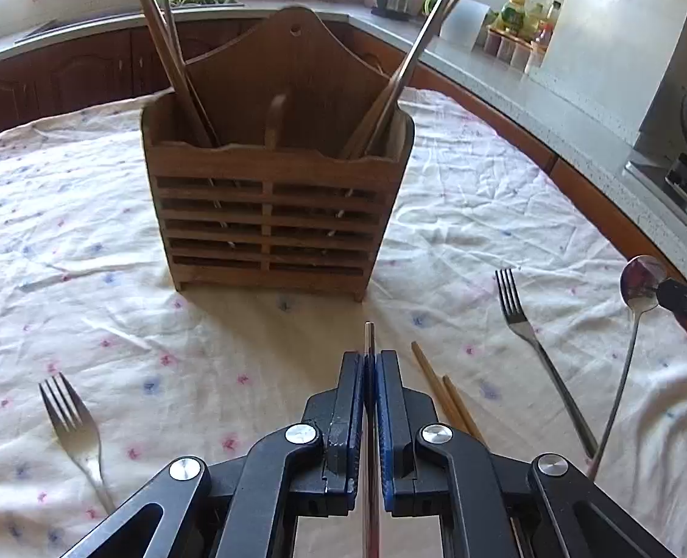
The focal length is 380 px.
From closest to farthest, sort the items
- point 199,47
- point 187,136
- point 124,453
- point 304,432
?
point 304,432, point 124,453, point 187,136, point 199,47

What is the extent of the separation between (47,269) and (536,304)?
42.2cm

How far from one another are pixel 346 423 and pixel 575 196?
1.942ft

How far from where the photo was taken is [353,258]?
248 millimetres

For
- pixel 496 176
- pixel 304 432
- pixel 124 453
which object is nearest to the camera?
pixel 304 432

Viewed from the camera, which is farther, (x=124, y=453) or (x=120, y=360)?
(x=120, y=360)

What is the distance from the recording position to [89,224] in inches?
11.05

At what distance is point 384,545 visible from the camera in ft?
0.534

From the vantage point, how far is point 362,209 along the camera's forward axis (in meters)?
0.217

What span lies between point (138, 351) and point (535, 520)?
234 mm

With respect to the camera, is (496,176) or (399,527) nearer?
(399,527)

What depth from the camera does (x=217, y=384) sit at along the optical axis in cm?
21.3

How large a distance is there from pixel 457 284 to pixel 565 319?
109 mm

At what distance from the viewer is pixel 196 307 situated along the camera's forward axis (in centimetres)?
24.8

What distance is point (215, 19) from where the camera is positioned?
90.2cm

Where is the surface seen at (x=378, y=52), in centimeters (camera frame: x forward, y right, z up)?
(94.3, 9.4, 65.2)

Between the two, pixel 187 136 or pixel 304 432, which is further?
pixel 187 136

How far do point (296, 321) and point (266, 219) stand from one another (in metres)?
0.076

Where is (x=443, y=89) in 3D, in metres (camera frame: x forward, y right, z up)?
(0.738, 0.217, 0.419)

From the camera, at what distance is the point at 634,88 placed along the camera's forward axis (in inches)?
22.44

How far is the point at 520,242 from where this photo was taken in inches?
14.35

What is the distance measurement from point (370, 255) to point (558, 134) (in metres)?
0.478

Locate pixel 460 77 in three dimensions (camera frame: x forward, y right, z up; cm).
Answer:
(67.8, 24.1, 42.2)
